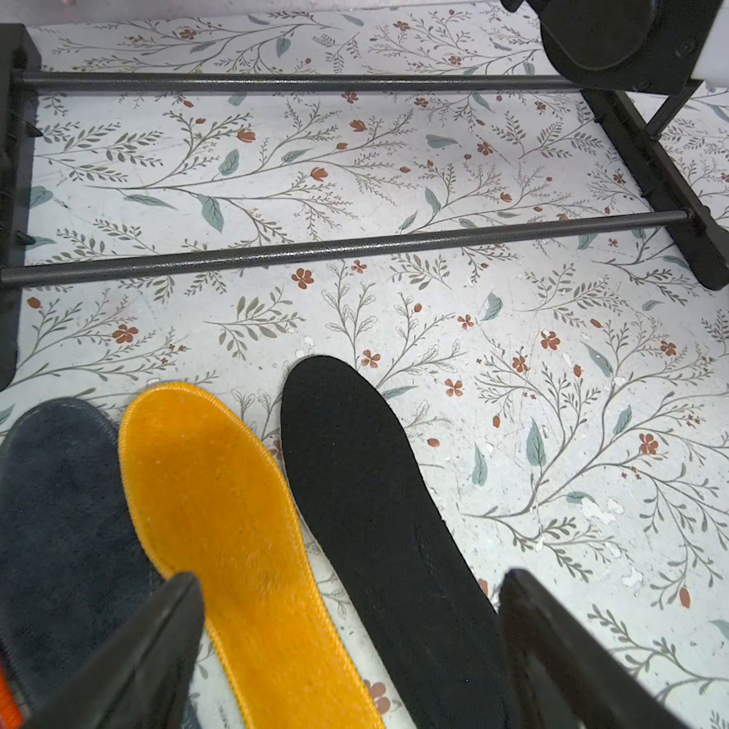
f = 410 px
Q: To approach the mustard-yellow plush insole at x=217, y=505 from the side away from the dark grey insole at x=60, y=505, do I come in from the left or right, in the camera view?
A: right
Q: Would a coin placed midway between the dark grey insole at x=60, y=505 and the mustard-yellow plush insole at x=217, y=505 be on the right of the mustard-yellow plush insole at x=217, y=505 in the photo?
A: no
